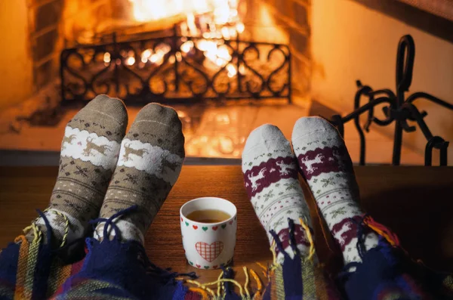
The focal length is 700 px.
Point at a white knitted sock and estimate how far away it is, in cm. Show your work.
Pixel: (331, 180)
Opposite edges: (307, 117), (360, 261)
Size in pixels = √((360 - 307)² + (261 - 117)²) = 153 px
Actual size ≈ 23.5 cm
Depth = focal length · actual size / size in pixels = 700 · 23.5 / 153 = 107.5 cm
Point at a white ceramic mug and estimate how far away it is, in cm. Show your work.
Pixel: (208, 234)
Opposite edges: (208, 197), (209, 268)
Size in pixels = √((209 - 208)² + (268 - 197)²) = 71 px
Actual size ≈ 9.5 cm
Depth = focal length · actual size / size in pixels = 700 · 9.5 / 71 = 93.7 cm
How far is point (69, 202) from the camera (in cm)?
102.8
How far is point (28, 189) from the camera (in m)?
1.173
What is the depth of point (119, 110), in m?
1.155
